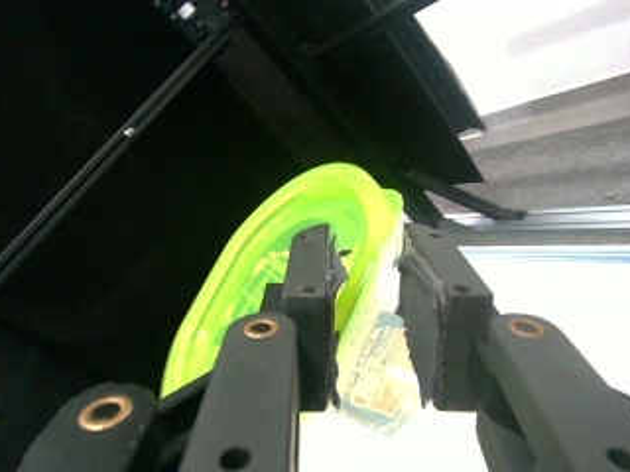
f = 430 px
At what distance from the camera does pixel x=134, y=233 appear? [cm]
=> 112.1 cm
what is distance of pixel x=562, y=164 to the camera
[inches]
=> 55.5 in
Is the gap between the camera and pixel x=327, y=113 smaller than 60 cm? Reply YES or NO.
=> NO
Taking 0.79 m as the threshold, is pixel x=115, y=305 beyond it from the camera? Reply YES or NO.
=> YES
